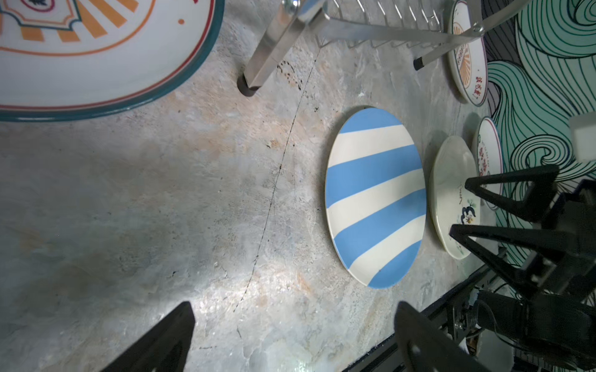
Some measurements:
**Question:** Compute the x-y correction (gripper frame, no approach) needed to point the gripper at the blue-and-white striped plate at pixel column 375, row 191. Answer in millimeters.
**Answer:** Right 103 mm, down 29 mm.

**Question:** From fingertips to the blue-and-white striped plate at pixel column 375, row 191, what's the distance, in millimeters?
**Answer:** 199 mm.

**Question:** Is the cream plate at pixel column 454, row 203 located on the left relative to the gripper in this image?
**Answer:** No.

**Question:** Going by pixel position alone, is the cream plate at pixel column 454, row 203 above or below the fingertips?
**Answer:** Above.

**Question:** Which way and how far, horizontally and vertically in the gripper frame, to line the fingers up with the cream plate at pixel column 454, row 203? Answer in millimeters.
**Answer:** Right 299 mm, down 105 mm.

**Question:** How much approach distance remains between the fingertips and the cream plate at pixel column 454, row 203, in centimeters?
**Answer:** 27.0 cm.

